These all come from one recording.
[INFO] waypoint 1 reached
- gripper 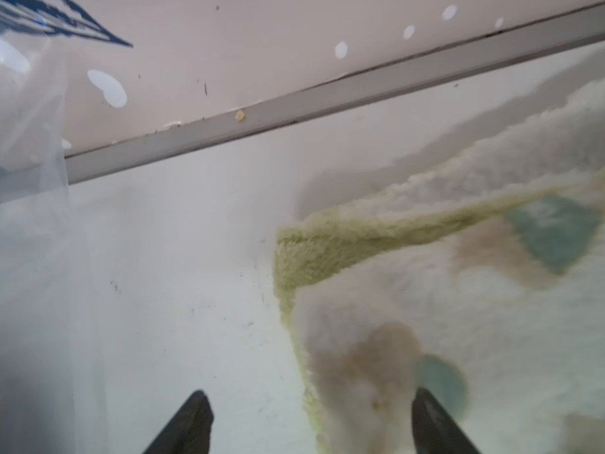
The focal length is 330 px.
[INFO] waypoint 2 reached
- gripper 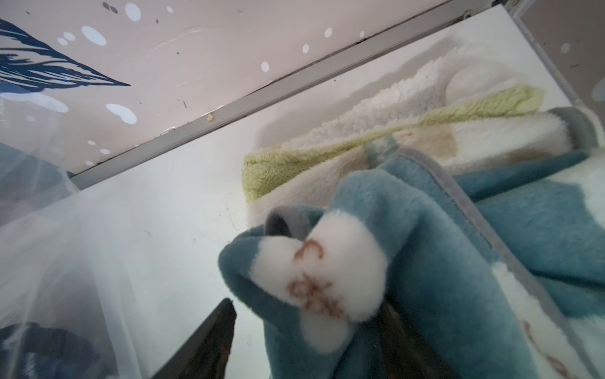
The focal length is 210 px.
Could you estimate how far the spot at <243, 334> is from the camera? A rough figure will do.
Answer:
188 mm
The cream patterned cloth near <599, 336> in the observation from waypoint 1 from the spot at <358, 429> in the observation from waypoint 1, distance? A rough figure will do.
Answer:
88 mm
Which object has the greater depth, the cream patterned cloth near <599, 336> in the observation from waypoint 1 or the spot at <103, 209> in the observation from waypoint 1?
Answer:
The spot at <103, 209> in the observation from waypoint 1
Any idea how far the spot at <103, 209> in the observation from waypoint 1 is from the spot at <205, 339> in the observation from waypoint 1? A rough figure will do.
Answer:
108 mm
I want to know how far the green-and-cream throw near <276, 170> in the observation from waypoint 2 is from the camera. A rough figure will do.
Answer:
176 mm
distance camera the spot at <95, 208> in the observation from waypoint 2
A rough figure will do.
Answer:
230 mm
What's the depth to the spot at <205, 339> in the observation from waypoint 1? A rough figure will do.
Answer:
189 mm
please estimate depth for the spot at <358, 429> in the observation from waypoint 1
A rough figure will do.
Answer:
118 mm
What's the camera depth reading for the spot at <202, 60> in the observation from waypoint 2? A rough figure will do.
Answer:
217 mm
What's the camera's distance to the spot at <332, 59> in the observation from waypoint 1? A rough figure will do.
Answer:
241 mm
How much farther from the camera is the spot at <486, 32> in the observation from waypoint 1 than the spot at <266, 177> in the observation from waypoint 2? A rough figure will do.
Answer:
69 mm
